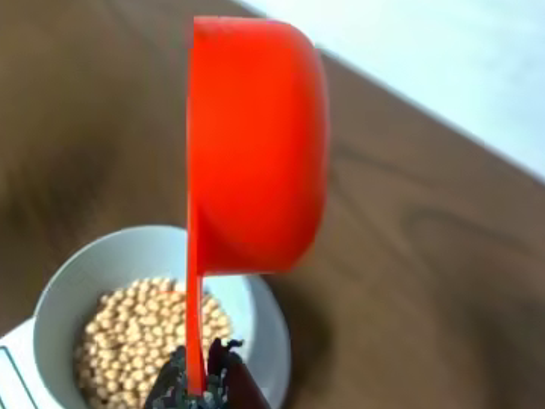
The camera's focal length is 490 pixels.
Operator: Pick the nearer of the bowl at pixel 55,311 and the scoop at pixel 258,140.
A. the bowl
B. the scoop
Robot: B
